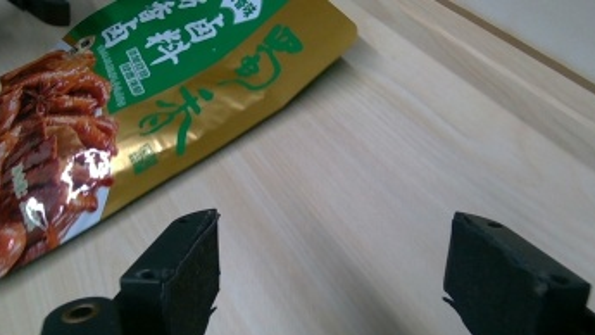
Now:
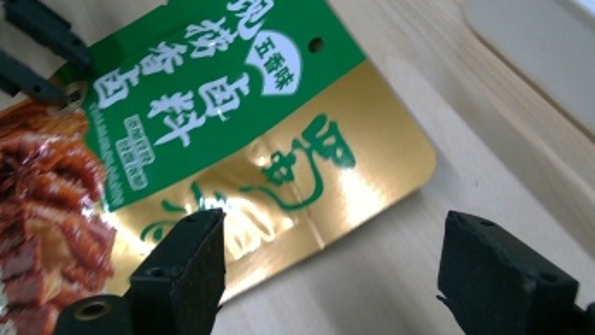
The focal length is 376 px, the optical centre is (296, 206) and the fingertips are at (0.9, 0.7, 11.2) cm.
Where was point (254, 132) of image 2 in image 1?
[228, 48]
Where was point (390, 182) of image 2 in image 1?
[327, 51]
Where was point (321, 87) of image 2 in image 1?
[277, 8]
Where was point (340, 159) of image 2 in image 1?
[292, 48]
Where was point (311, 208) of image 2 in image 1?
[273, 84]
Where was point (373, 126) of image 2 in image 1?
[313, 22]
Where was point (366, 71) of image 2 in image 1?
out of view
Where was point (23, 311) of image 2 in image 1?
[42, 189]
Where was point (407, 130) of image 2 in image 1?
[337, 18]
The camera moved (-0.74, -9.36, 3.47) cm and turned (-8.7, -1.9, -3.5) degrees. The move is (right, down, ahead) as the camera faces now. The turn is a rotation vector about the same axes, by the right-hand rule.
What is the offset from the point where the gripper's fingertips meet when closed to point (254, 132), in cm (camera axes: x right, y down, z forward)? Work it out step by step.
Same point in image 1: (228, 48)
Lens distortion: small
Corrected for the turn = (228, 48) rotated by (8.7, 1.9, 3.5) degrees = (248, -27)
Parallax in y = -27 − 132 = -159 px
Pixels from centre = -27 − 206 = -233 px
Depth = (focal length × move down − pixels from centre × move ahead) / parallax = (376 × (-9.36) − (-233) × 3.47) / (-159) = (-3519.36 − (-808.51)) / (-159) = -2710.85 / (-159) = 17.0 cm
Right of the camera = (x − centre x) × depth / focal length = (254 − 296) × 17.0 / 376 = -1.9 cm
Down from the camera = (y − centre y) × depth / focal length = (132 − 206) × 17.0 / 376 = -3.3 cm
Offset = (right, down, depth) − fingertips = (-1.9, -3.3, 17.0) − (0.9, 0.7, 11.2) = (-2.8, -4.0, 5.8) cm
Between the fingers? no
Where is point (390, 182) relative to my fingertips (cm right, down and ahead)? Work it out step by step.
Same point in image 1: (327, 51)
Lens distortion: small
Corrected for the turn = (327, 51) rotated by (8.7, 1.9, 3.5) degrees = (355, -19)
Parallax in y = -19 − 182 = -201 px
Pixels from centre = -19 − 206 = -225 px
Depth = (focal length × move down − pixels from centre × move ahead) / parallax = (376 × (-9.36) − (-225) × 3.47) / (-201) = (-3519.36 − (-780.75)) / (-201) = -2738.61 / (-201) = 13.6 cm
Right of the camera = (x − centre x) × depth / focal length = (390 − 296) × 13.6 / 376 = 3.4 cm
Down from the camera = (y − centre y) × depth / focal length = (182 − 206) × 13.6 / 376 = -0.9 cm
Offset = (right, down, depth) − fingertips = (3.4, -0.9, 13.6) − (0.9, 0.7, 11.2) = (2.5, -1.6, 2.4) cm
Between the fingers? no
